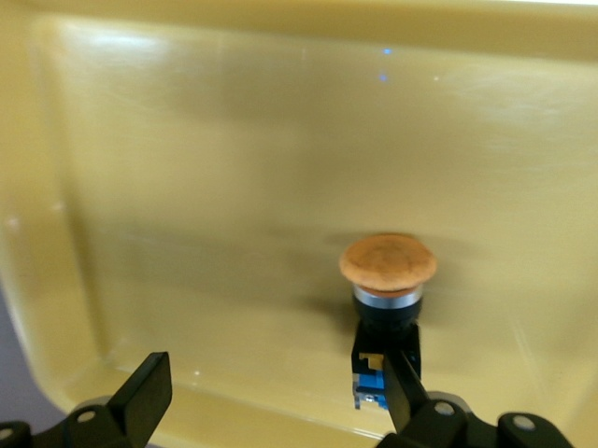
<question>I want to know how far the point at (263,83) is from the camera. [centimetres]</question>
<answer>14.8cm</answer>
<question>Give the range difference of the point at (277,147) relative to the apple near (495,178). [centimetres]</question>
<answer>Apple not visible</answer>
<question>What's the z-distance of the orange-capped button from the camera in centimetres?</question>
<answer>13.5cm</answer>
